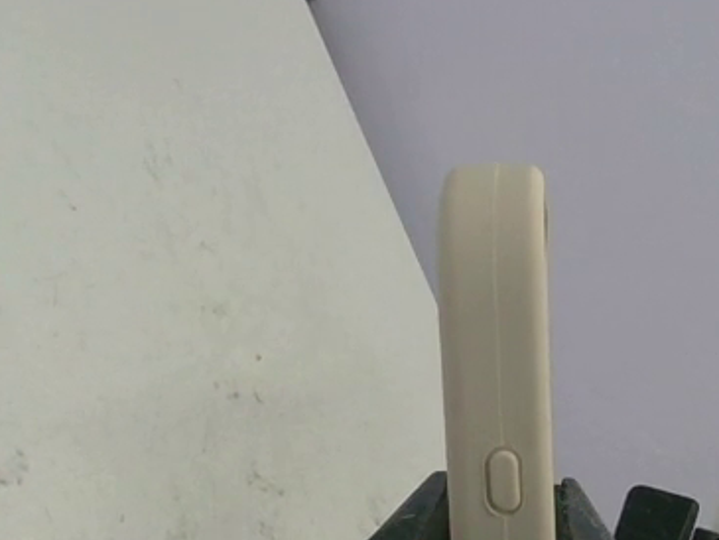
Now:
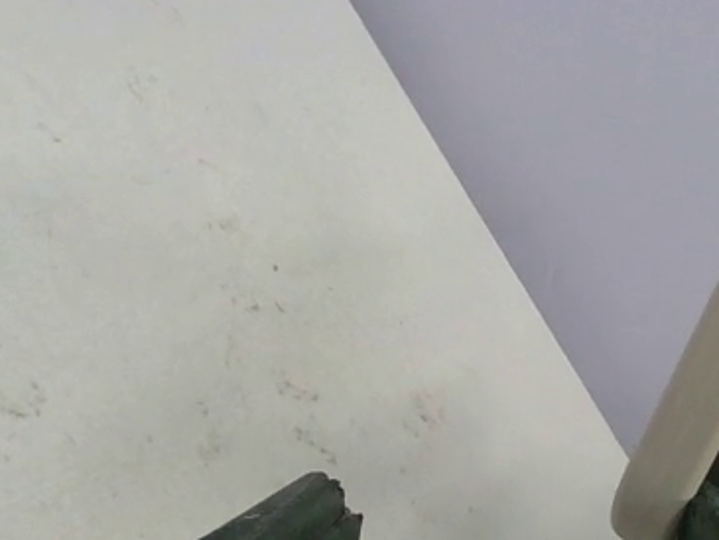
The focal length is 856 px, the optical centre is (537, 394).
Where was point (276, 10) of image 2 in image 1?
[286, 108]
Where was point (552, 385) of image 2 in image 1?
hidden
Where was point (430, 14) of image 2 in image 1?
[425, 131]
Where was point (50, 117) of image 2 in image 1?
[70, 185]
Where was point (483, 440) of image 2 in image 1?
out of view
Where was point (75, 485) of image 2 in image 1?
out of view
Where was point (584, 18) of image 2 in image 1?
[570, 160]
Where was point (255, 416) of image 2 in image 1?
[223, 506]
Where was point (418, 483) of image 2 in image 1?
out of view
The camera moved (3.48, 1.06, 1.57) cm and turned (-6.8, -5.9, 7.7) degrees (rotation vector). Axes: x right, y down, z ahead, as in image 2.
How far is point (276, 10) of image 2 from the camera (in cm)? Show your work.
In image 1: (286, 108)
Lens distortion: small
With the camera's turn undone = (286, 108) rotated by (6.8, 5.9, -7.7) degrees = (327, 32)
Shift in x = 327 − 276 = 51 px
Pixels from centre = 327 − 537 = -210 px
Depth = (focal length × move right − pixels from centre × move ahead) ÷ shift = (856 × 3.48 − (-210) × 1.57) ÷ 51 = (2978.88 − (-329.7)) ÷ 51 = 3308.58 ÷ 51 = 64.9 cm
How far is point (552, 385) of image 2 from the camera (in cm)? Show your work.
In image 1: hidden, so can't triangulate
Depth ≈ 73.7 cm
